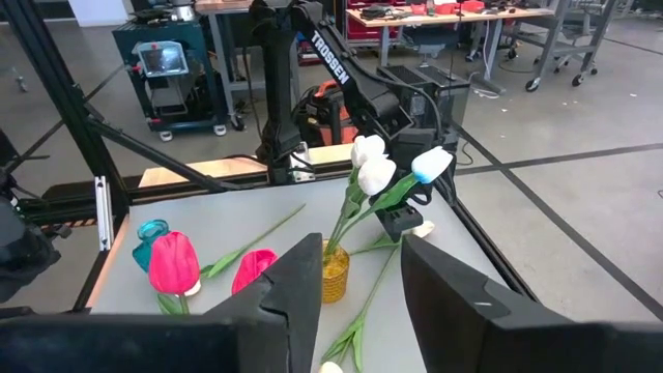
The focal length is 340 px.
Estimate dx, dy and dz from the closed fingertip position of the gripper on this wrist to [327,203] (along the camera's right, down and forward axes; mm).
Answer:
(-22, 15, 642)

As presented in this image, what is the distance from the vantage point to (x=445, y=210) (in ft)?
2.42

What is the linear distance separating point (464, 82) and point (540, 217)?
101.2 centimetres

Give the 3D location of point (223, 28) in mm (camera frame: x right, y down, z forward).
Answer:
(-855, -1246, 2588)

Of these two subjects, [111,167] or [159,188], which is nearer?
[111,167]

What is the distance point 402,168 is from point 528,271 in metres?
1.44

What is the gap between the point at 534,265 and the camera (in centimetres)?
165.0

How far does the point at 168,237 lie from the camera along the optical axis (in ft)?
0.82

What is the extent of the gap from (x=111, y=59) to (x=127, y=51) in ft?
7.23

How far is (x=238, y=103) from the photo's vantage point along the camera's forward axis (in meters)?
3.02

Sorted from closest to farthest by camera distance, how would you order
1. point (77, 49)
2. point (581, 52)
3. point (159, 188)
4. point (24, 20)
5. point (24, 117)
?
point (24, 20) → point (159, 188) → point (24, 117) → point (581, 52) → point (77, 49)

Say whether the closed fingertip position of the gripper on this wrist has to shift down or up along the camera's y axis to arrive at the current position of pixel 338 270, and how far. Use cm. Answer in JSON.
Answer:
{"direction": "down", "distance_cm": 11.0}

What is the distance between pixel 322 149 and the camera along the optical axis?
0.94 meters

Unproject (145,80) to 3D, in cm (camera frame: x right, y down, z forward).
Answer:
(-142.5, -82.3, 252.3)

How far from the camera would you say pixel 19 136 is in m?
2.81

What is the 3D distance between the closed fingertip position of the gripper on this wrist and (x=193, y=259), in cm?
19.5

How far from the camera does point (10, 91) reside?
3.62 meters

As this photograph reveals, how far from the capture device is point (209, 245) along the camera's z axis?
0.66 m

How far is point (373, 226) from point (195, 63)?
8.161 feet

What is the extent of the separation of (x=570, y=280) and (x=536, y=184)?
31.17 inches

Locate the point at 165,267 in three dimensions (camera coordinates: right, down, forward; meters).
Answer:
(-0.122, 0.058, 0.242)

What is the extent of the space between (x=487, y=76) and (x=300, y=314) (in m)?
3.92

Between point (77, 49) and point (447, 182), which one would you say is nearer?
point (447, 182)

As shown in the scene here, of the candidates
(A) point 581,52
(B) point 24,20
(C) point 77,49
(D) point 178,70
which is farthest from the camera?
(C) point 77,49

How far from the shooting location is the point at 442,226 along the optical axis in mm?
698

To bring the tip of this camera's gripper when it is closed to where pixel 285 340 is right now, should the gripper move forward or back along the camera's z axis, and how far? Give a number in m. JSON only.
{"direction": "back", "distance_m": 0.054}

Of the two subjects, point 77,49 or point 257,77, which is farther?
point 77,49
